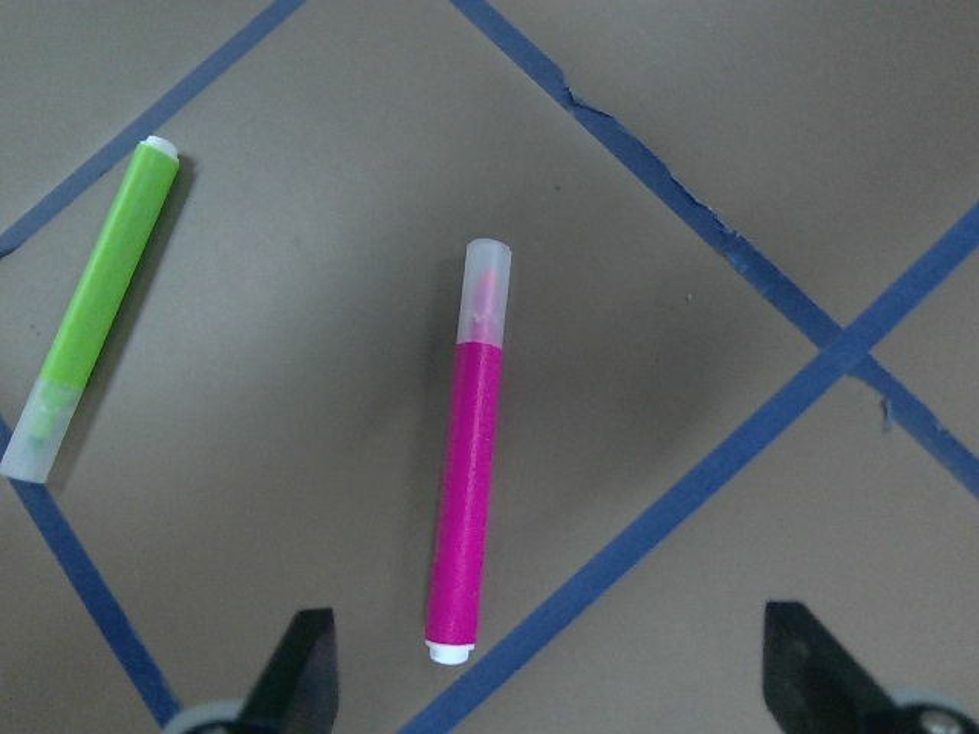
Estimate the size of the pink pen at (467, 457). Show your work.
Physical size ~ 13.3 cm
Opposite edges: (448, 664), (488, 239)
Size in the image = sqrt((488 - 448)**2 + (664 - 239)**2) = 427 px
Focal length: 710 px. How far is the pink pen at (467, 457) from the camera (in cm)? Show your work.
Depth = focal length * physical size / size in the image = 710 * 13.3 / 427 = 22.1 cm
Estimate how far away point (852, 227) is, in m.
0.230
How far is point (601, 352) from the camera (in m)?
0.234
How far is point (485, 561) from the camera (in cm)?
22.5
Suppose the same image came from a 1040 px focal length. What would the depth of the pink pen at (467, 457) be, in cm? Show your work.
Depth = focal length * physical size / size in the image = 1040 * 13.3 / 427 = 32.4 cm
